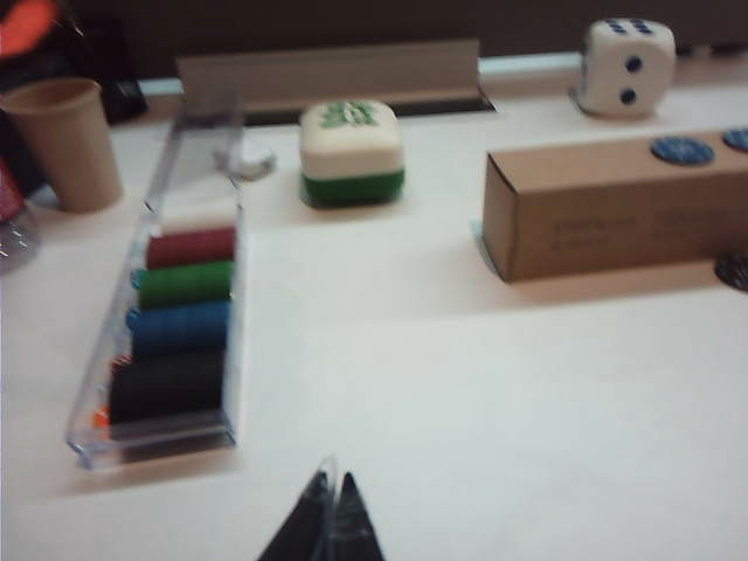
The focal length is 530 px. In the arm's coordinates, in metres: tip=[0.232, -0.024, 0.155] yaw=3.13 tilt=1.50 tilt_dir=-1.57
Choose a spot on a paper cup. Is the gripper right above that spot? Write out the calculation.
Paper cup: pixel (55, 113)
Going straight down, the gripper lands: below the picture
Gap right in the picture ≈ -0.249 m
Gap up in the picture ≈ 0.351 m
Picture right, in the arm's axes = (cos(yaw), sin(yaw)) = (cos(3.13), sin(3.13)) = (-1.000, 0.012)
Picture up, in the arm's axes = (-sin(yaw), cos(yaw)) = (-0.012, -1.000)
Move = gap right · picture right + gap up · picture up = -0.249 · (-1.000, 0.012) + 0.351 · (-0.012, -1.000) = (0.245, -0.354) m
Goal = tip + move = (0.232, -0.024) + (0.245, -0.354) = (0.477, -0.378) m
Distance to move = √(0.245² + (-0.354)²) = 0.431 m
Lined up (within 0.02 m)? 0.431 ≥ 0.02, so no
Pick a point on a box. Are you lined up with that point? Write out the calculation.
Box: pixel (598, 205)
Going straight down, the gripper lands: below the picture
Gap right in the picture ≈ 0.137 m
Gap up in the picture ≈ 0.251 m
Picture right, in the arm's axes = (cos(yaw), sin(yaw)) = (cos(3.13), sin(3.13)) = (-1.000, 0.012)
Picture up, in the arm's axes = (-sin(yaw), cos(yaw)) = (-0.012, -1.000)
Move = gap right · picture right + gap up · picture up = 0.137 · (-1.000, 0.012) + 0.251 · (-0.012, -1.000) = (-0.140, -0.249) m
Goal = tip + move = (0.232, -0.024) + (-0.140, -0.249) = (0.092, -0.273) m
Distance to move = √((-0.140)² + (-0.249)²) = 0.286 m
Lined up (within 0.02 m)? 0.286 ≥ 0.02, so no
